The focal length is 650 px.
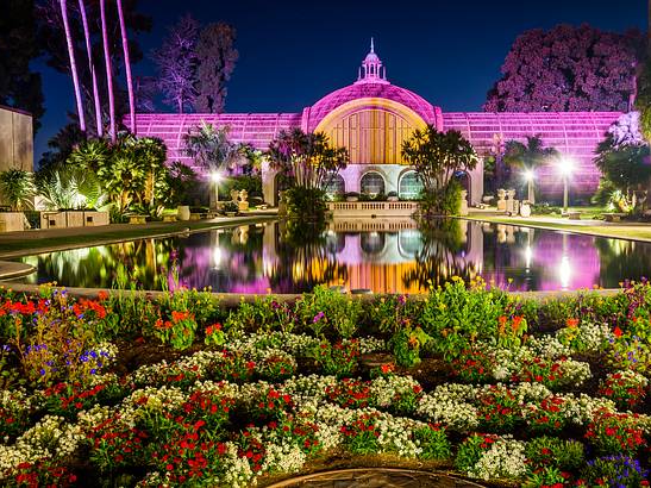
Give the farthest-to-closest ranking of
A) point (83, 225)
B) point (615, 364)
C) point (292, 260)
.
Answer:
1. point (83, 225)
2. point (292, 260)
3. point (615, 364)

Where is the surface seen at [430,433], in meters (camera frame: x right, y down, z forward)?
(0.68, 1.24, 4.18)

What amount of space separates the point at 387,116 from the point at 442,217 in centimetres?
2183

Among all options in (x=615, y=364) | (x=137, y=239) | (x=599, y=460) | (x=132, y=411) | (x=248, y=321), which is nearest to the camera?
(x=599, y=460)

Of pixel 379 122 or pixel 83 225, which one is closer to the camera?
pixel 83 225

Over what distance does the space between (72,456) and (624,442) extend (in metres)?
3.48

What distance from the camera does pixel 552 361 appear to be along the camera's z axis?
5714 millimetres

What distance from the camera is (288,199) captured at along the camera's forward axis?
40.4 m

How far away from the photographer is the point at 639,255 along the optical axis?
53.3ft

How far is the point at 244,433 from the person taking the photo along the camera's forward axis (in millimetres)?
4266

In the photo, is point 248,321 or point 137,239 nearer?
point 248,321

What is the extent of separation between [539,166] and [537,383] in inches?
2156

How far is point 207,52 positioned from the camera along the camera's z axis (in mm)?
71998

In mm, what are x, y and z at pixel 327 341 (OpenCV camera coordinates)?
(26, 936, 6258)

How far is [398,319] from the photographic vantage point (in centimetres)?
672

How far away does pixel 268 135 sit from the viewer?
64065mm

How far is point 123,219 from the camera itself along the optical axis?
33842 millimetres

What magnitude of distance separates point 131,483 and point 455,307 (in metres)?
3.50

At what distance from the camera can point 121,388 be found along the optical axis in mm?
5258

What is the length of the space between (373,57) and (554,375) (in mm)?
64105

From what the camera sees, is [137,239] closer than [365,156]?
Yes

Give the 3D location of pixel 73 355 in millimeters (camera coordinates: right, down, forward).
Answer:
(-2067, 914, 5468)

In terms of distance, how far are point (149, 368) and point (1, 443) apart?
1431 mm
